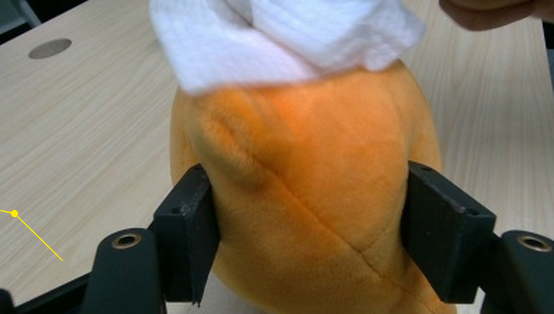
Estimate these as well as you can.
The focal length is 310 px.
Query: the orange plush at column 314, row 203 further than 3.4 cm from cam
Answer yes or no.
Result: Yes.
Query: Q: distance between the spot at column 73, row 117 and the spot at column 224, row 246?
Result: About 25.9 cm.
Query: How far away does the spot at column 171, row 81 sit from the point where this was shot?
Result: It's 29.6 cm away.
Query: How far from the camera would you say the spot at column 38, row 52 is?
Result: It's about 37.4 cm away.
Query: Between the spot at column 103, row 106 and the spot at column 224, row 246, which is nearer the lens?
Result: The spot at column 224, row 246 is nearer.
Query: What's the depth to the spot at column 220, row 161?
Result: 7.6 cm.
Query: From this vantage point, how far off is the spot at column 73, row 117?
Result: Roughly 27.5 cm from the viewpoint.
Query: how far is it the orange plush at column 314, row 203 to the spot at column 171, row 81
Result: Approximately 26.2 cm.
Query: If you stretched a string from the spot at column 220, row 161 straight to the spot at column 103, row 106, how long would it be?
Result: It comes to 25.7 cm.
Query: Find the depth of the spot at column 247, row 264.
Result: 8.3 cm from the camera.
